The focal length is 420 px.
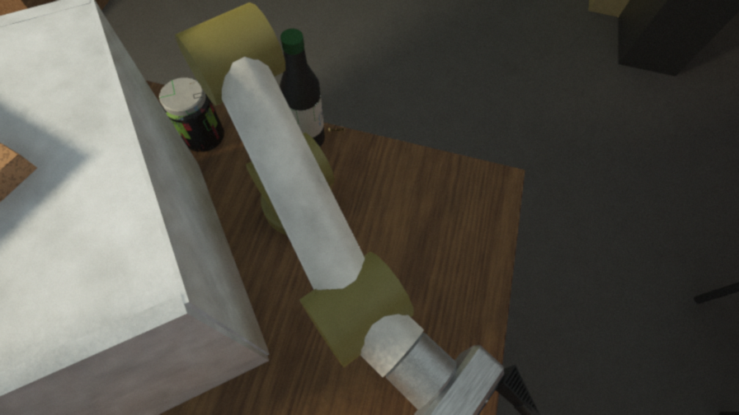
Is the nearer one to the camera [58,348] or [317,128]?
[58,348]

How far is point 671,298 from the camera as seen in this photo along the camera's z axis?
1529 millimetres

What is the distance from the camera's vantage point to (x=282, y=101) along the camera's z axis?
487mm

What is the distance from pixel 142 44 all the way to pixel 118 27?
6.70 inches

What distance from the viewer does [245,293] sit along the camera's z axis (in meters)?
0.627

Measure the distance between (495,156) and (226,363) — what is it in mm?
1493

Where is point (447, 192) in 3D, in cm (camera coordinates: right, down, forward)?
(13.4, -2.6, 73.0)

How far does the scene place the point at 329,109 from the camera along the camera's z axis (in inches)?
72.27

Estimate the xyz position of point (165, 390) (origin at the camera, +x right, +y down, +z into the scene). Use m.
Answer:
(-0.227, 0.204, 0.472)

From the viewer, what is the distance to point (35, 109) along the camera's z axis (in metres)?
0.375

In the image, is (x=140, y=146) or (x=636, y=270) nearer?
(x=140, y=146)

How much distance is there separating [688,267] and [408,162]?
1425mm

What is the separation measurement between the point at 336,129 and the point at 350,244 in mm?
362

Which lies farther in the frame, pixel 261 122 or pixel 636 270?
pixel 636 270

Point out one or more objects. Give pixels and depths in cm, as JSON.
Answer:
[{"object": "jar", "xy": [192, 114], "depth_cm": 65.9}, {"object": "bottle", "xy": [301, 86], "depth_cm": 61.6}]

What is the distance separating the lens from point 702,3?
1.669 meters

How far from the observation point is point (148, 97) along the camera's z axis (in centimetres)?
51.1

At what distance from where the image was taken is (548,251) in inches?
62.58
